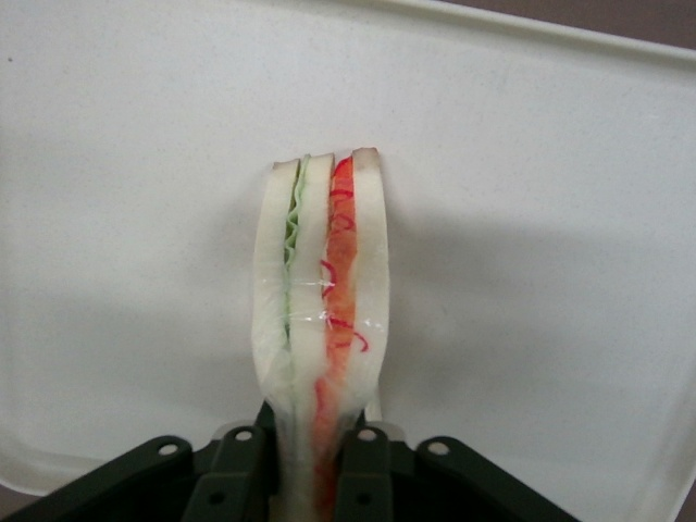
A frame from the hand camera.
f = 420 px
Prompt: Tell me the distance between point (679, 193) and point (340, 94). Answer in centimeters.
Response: 15.8 centimeters

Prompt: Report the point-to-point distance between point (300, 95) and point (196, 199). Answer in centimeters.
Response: 6.7 centimeters

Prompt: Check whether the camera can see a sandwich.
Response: yes

